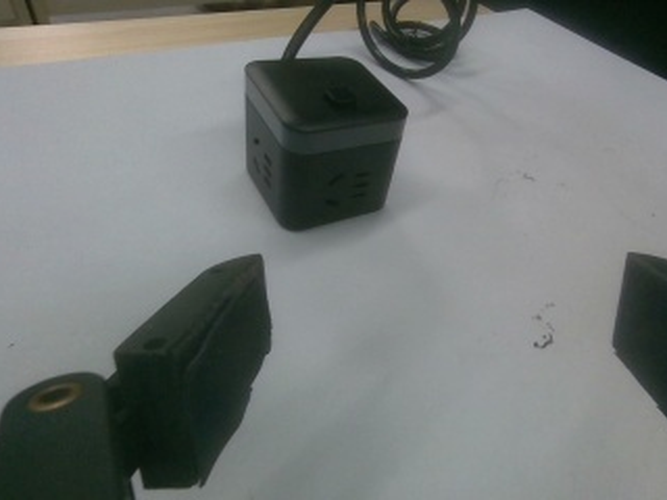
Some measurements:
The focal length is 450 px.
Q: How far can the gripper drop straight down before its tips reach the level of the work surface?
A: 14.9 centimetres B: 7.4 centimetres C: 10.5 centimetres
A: B
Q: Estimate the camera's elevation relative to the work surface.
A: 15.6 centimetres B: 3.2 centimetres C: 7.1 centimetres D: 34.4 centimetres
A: A
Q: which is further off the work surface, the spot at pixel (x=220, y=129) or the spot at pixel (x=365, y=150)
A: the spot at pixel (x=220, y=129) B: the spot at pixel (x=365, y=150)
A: B
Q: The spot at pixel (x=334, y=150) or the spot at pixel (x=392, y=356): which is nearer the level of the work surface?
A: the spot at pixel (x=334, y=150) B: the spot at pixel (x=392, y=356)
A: B
